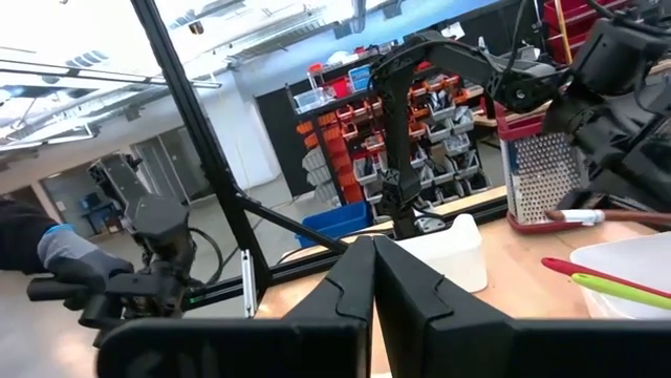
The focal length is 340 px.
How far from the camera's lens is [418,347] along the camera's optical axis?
63 millimetres

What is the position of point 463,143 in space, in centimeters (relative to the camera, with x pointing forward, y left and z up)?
(226.0, -84.7, 32.5)

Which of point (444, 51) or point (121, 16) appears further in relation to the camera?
point (121, 16)

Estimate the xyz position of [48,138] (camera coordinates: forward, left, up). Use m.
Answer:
(4.911, 4.205, 0.789)

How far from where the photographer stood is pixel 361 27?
484.3 cm

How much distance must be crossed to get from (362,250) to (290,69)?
534.7 cm

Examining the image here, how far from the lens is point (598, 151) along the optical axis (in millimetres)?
375

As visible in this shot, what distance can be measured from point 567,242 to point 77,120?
619.3 centimetres

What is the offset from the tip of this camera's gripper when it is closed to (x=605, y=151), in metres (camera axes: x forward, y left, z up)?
(0.257, -0.281, 0.062)

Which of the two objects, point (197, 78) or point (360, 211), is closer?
point (360, 211)

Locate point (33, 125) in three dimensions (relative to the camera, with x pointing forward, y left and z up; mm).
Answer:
(4832, 4361, 957)

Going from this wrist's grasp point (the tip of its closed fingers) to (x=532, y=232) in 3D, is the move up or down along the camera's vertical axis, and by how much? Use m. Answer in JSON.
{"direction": "down", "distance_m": 0.057}

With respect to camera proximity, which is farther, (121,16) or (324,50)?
(324,50)

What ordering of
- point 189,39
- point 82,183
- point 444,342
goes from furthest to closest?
point 82,183, point 189,39, point 444,342

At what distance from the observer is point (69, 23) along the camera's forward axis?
11.474 feet

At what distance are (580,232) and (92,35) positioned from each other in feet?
15.91

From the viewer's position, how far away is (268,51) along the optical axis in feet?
16.48

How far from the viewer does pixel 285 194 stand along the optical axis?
5.02 m

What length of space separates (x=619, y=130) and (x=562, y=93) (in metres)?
0.09

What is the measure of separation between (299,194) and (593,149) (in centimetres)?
460.3

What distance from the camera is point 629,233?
53.8 centimetres

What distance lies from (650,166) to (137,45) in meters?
5.04

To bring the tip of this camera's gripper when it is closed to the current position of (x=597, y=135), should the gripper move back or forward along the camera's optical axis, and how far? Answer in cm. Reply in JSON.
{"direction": "forward", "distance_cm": 27.2}

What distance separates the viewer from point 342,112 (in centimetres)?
233.8

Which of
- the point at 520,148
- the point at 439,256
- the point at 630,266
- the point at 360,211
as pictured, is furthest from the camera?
the point at 360,211

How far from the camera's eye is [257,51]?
4.98 meters

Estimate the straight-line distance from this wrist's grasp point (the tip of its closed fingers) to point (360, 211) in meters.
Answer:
2.52
